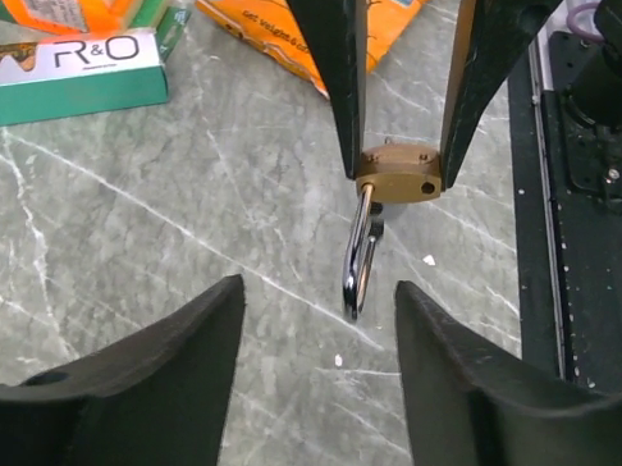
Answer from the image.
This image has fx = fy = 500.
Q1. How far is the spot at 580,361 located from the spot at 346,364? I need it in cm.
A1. 17.6cm

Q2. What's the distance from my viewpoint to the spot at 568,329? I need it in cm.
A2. 37.1cm

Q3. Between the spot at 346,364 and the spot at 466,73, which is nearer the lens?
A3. the spot at 466,73

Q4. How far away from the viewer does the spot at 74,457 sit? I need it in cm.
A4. 5.9cm

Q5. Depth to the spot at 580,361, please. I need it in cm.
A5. 35.8cm

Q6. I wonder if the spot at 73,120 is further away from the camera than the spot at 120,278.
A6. yes

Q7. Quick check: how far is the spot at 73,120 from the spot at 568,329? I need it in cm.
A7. 42.3cm

